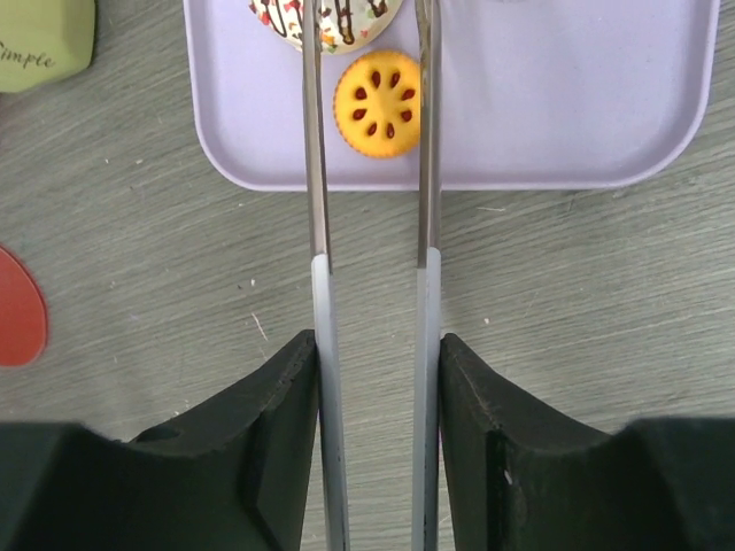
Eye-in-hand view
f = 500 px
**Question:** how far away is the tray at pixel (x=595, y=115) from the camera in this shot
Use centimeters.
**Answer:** 20.2 cm

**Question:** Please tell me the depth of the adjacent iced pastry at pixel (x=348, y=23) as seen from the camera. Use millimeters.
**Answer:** 204 mm

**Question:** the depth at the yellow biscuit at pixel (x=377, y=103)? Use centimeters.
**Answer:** 22.0 cm

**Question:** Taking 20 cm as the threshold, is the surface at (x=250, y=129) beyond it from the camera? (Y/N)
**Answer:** Y

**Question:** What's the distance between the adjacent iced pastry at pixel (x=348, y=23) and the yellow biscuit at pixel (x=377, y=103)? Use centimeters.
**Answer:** 3.4 cm

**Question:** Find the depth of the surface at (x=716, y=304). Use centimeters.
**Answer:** 20.6 cm

